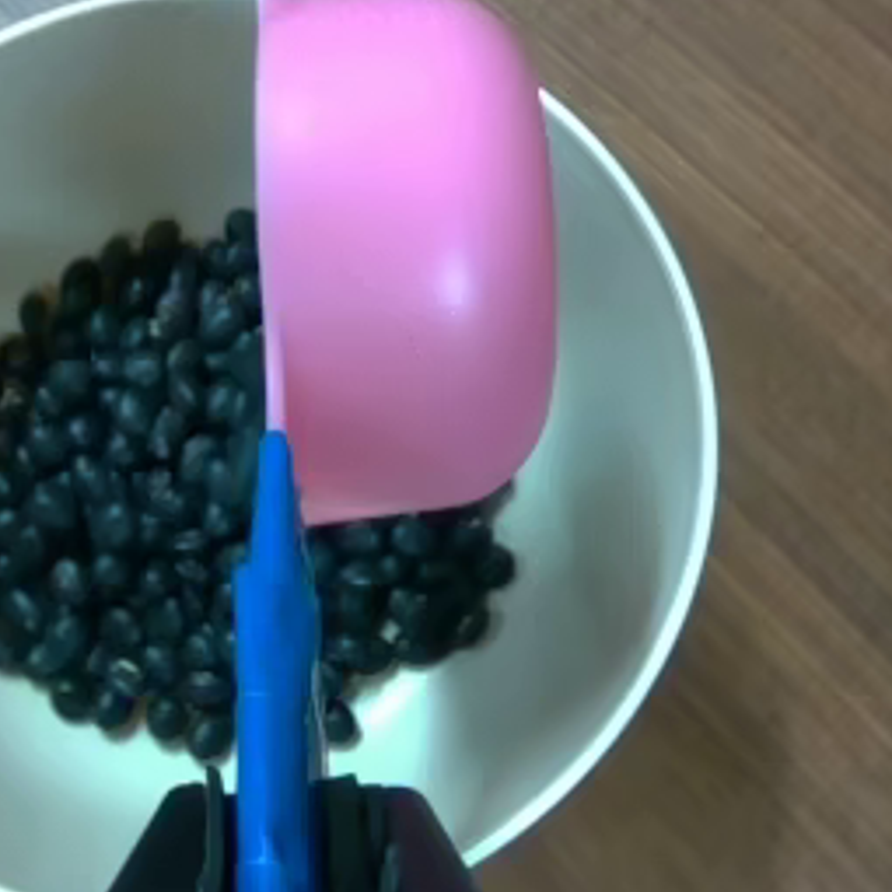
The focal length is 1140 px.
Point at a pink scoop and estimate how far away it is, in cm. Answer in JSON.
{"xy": [404, 190], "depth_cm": 12.4}
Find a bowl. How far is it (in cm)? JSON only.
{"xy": [71, 134], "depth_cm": 23.4}
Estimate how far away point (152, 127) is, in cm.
23.9
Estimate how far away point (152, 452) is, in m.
0.23
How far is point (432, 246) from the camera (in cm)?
12.4
